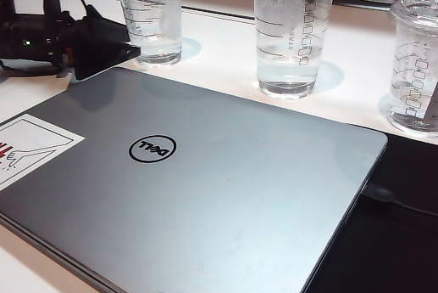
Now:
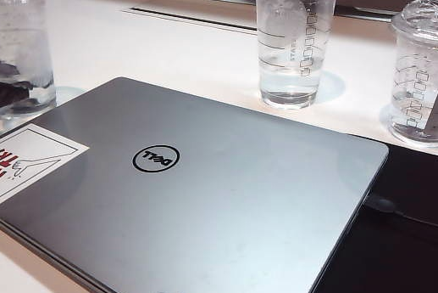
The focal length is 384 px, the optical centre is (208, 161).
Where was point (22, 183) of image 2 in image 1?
[17, 174]
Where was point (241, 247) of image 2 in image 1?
[238, 237]
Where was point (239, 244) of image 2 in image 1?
[236, 234]
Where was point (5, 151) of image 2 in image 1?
[0, 142]
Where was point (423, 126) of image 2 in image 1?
[422, 116]
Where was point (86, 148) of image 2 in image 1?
[82, 138]
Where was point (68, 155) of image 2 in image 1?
[63, 146]
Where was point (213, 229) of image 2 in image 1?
[210, 219]
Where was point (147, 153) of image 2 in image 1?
[144, 143]
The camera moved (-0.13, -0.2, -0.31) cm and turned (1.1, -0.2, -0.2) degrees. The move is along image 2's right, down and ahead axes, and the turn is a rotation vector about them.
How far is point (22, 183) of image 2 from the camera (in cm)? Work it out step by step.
Same point in image 1: (17, 174)
Lens distortion: small
With the camera's turn undone = (17, 174) rotated by (-1.1, 0.2, 0.2) degrees = (18, 181)
Parallax in x = 18 - 22 = -4 px, too small to triangulate
Estimated depth ≈ 30.7 cm
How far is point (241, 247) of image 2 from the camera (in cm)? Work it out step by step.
Same point in image 1: (238, 237)
Lens distortion: small
With the camera's turn undone = (238, 237) rotated by (-1.1, 0.2, 0.2) degrees = (239, 245)
Parallax in x = 239 - 241 = -2 px, too small to triangulate
Estimated depth ≈ 24.1 cm
